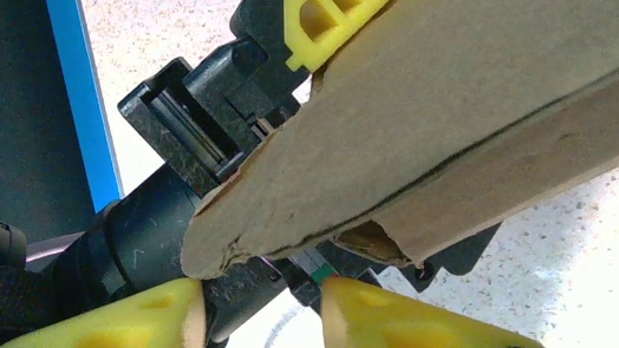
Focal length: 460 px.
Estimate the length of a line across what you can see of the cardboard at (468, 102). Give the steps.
True size: about 5.8 cm
Opposite edges: (365, 29), (578, 180)
Size in the image = sqrt((578 - 365)^2 + (180 - 29)^2) = 261 px
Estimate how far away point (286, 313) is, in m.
0.371
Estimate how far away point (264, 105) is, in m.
0.116
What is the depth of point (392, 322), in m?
0.071
